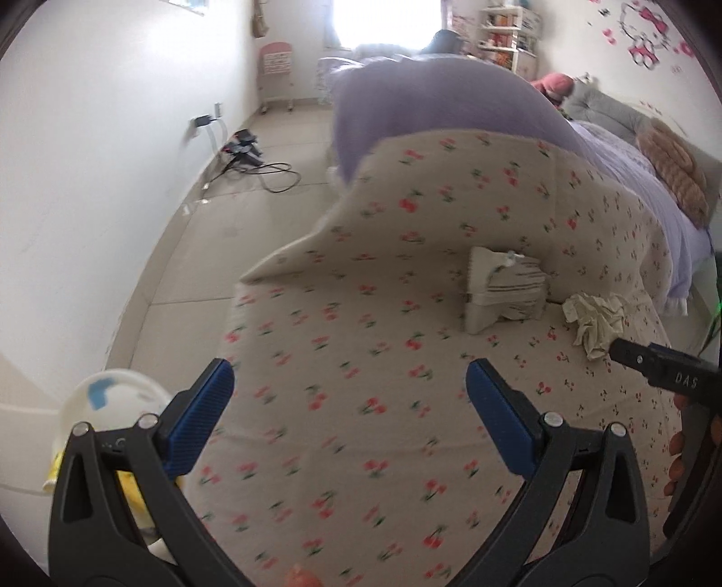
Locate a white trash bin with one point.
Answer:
(113,401)

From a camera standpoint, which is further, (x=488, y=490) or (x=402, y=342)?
(x=402, y=342)

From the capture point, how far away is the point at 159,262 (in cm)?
70.2

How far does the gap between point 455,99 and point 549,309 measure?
226mm

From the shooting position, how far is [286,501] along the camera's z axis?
136mm

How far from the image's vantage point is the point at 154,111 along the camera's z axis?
587mm

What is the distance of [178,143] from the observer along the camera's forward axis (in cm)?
79.5

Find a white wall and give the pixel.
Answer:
[90,180]

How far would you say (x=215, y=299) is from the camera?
26.12 inches

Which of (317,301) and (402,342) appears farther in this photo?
(317,301)

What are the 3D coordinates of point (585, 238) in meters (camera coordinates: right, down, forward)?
(0.222, -0.043, 0.189)

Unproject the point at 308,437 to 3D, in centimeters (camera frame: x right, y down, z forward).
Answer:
(-2.8, 10.5, 16.9)

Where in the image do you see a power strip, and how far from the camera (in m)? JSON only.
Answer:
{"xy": [243, 153], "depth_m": 1.157}

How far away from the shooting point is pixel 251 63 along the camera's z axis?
5.724 ft

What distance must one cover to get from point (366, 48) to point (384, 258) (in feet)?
8.445

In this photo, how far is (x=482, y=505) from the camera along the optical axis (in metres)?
0.129

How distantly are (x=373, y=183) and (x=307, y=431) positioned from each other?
0.619 ft

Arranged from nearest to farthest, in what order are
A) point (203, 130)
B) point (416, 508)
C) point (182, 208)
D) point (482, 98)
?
point (416, 508), point (482, 98), point (182, 208), point (203, 130)

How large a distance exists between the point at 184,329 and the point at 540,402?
0.703 metres

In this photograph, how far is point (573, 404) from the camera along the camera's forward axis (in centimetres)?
17.3

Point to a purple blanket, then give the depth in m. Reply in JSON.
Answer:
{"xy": [432, 99], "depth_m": 0.188}
